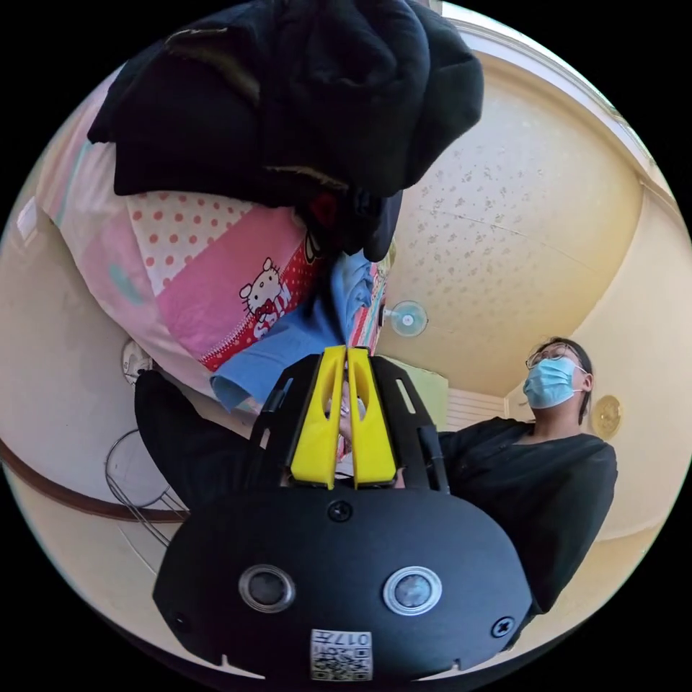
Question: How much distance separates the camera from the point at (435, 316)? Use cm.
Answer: 218.6 centimeters

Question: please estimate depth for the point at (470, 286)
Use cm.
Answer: 176.1 centimeters

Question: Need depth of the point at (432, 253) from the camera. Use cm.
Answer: 165.7 centimeters

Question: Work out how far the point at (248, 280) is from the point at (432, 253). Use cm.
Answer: 183.4 centimeters

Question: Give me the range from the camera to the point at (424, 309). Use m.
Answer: 2.175 meters

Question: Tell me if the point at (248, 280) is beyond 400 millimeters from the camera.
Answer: Nope

